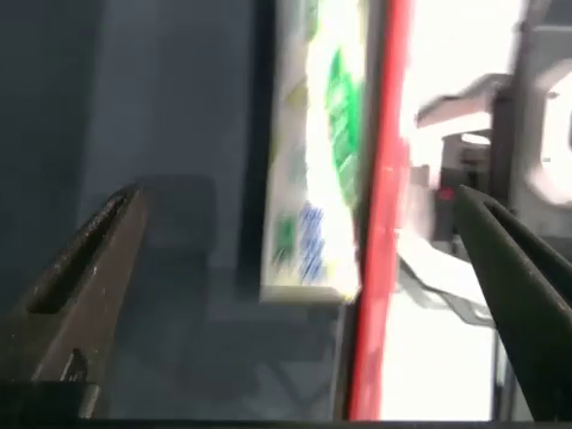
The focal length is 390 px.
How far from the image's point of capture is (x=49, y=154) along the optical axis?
21.4cm

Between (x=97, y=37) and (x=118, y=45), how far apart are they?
14mm

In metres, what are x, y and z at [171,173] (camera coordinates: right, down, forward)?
(-0.063, -0.023, 0.211)

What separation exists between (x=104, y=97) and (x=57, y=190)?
59 mm

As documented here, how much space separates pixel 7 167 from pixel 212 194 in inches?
4.76

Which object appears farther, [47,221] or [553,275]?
[47,221]

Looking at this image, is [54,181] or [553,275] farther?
[54,181]

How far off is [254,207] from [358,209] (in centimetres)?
5.6

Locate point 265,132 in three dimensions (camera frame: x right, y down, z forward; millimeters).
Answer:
(-11, -45, 213)

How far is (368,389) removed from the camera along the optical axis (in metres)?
0.203

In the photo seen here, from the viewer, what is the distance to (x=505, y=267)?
0.100 meters

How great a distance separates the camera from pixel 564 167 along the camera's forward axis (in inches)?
14.47

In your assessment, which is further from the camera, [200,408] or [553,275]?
[200,408]

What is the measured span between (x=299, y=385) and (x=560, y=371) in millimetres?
144

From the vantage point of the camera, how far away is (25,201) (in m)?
0.213

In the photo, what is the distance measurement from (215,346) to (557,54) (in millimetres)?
413

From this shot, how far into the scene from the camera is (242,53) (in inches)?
8.47

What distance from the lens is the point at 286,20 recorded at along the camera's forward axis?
7.82 inches

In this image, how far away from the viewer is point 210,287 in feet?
0.681

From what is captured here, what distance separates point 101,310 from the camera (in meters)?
0.091

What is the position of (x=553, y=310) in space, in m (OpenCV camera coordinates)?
(0.056, 0.020, 0.082)
